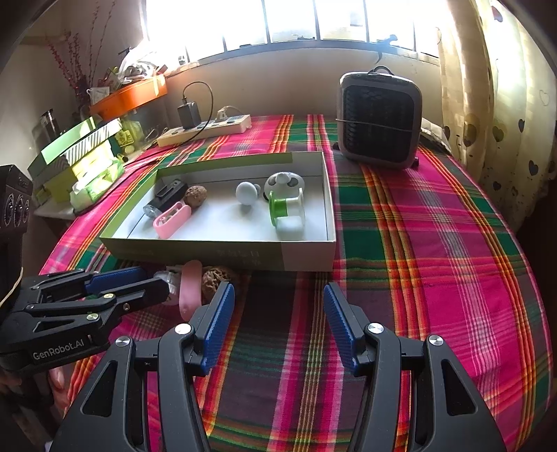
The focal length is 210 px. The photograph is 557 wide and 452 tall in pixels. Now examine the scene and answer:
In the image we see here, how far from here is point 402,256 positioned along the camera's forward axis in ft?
0.54

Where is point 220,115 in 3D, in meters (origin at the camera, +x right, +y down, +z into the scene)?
(-0.136, -0.284, 0.449)

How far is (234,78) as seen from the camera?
509 millimetres

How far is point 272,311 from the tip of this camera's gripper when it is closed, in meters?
0.03

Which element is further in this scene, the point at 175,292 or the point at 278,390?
the point at 175,292

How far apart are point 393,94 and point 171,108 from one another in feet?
2.28

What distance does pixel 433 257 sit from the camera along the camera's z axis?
0.16m

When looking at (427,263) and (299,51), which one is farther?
(299,51)

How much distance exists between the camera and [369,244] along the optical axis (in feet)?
0.59

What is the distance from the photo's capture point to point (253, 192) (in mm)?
222

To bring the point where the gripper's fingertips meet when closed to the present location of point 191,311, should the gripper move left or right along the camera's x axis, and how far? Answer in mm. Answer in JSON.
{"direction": "left", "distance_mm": 60}

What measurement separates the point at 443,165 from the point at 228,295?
1.260 feet

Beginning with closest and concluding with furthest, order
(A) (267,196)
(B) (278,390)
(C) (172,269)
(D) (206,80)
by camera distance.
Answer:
(B) (278,390), (C) (172,269), (A) (267,196), (D) (206,80)

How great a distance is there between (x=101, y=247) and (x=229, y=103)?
55.3 cm

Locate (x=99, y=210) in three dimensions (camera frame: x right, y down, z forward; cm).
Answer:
(-33.5, -4.4, 30.1)

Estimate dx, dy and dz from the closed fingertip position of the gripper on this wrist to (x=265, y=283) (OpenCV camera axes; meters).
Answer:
(-0.010, 0.003, 0.036)

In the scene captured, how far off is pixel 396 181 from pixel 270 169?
6.53 inches

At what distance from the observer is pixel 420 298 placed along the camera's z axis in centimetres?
13.4

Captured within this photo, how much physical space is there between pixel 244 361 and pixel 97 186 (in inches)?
17.25

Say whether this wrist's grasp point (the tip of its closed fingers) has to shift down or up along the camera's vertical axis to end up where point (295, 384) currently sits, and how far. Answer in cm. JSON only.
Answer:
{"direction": "down", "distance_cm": 5.7}

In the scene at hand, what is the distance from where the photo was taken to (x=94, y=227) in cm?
26.2

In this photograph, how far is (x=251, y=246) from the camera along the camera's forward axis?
0.488 ft

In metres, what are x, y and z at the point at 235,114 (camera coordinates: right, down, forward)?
(-0.114, -0.326, 0.518)

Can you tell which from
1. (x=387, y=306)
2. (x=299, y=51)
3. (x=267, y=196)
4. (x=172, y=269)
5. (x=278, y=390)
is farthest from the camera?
(x=299, y=51)

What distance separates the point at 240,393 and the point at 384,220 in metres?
0.20

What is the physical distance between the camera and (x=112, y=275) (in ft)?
0.44
